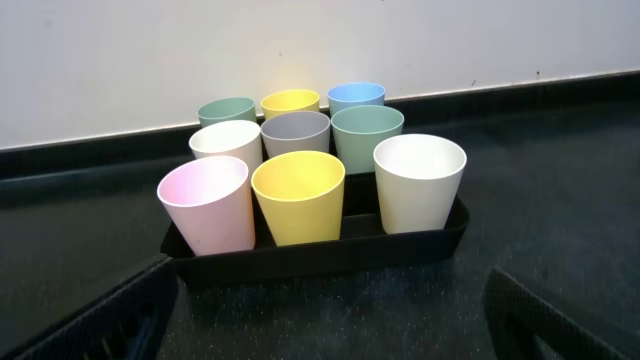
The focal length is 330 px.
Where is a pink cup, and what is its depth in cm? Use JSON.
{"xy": [205, 204], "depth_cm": 23.8}
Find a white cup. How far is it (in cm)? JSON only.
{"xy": [420, 184], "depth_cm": 24.6}
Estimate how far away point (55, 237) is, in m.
0.363
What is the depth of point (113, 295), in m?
0.072
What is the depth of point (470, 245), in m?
0.295
